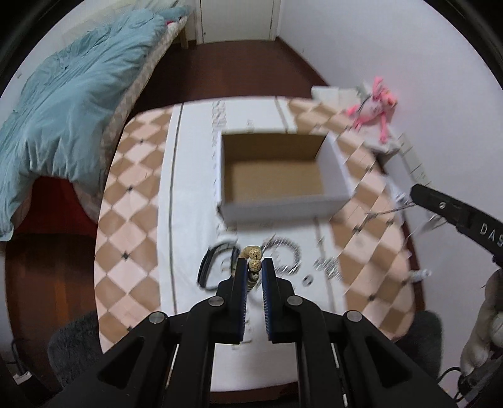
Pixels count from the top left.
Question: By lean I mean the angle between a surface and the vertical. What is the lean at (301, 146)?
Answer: 2 deg

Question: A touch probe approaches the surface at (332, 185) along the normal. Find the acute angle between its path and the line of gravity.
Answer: 89 deg

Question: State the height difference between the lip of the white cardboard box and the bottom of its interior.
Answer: 6.9 cm

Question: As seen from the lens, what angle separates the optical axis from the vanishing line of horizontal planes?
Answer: 65 deg

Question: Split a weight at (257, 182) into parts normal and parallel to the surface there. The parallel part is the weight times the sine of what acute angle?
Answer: 0 deg

